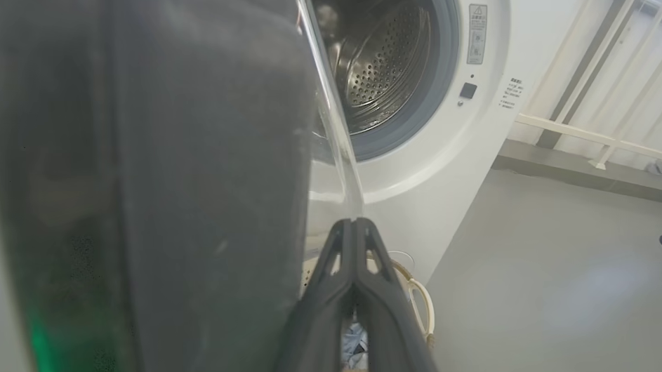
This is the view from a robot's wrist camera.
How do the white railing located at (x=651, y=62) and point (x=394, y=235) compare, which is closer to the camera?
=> Point (x=394, y=235)
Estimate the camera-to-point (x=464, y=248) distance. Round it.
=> 95 cm
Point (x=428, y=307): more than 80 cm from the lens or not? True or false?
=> False
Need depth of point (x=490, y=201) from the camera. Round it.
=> 119 cm
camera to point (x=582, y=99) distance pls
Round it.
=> 132 cm
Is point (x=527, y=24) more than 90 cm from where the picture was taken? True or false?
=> False
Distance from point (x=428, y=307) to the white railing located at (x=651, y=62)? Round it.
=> 143 cm
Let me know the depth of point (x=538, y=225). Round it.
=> 112 cm
